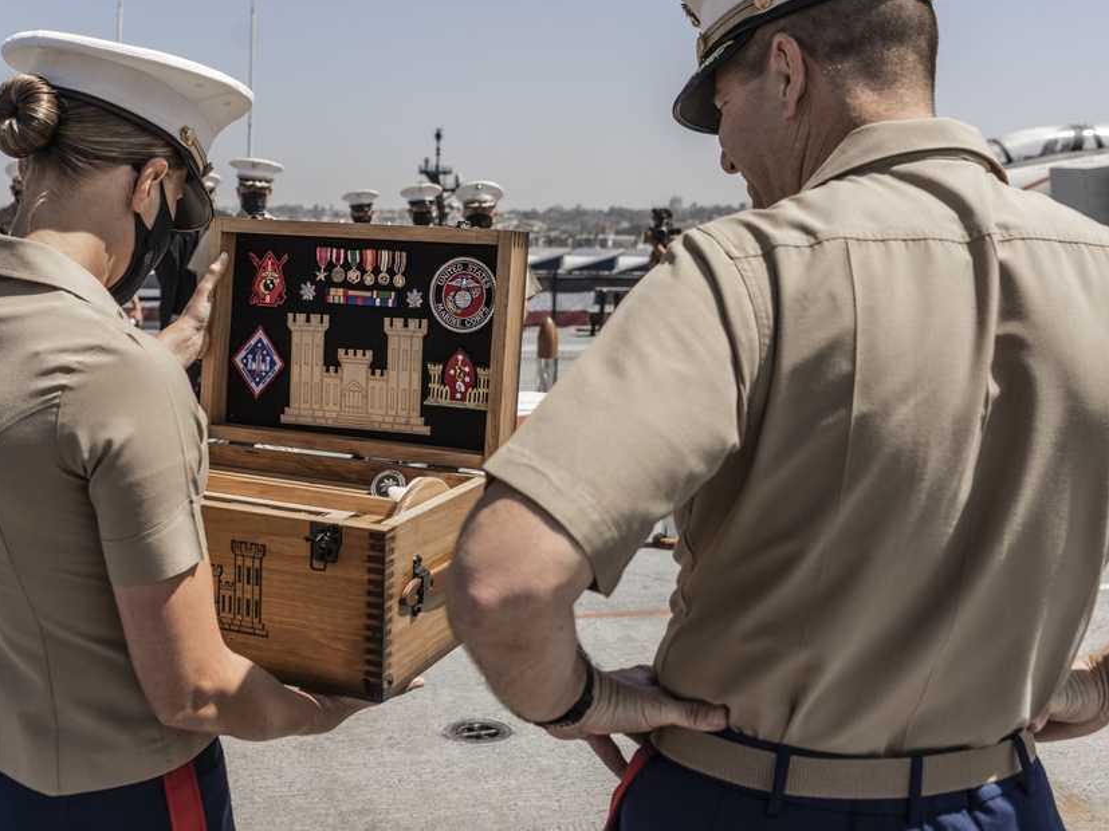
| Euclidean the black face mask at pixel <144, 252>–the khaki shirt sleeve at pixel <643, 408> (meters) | 0.73 |
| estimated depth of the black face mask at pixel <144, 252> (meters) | 2.10 |
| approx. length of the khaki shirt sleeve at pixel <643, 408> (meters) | 0.29 |
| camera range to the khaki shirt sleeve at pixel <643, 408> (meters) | 1.63 |
